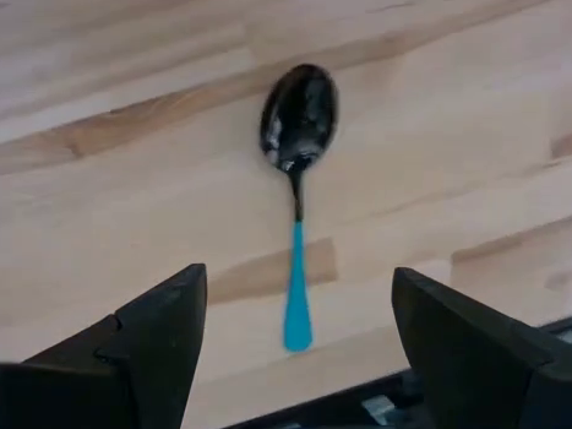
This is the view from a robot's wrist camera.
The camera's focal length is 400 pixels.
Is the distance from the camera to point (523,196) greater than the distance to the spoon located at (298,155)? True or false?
true

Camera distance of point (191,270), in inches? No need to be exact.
4 in

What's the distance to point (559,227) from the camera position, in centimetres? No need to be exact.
25 cm

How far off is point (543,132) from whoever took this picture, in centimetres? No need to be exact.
21 cm

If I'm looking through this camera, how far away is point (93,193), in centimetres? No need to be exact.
17 cm

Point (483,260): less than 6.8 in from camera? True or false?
false

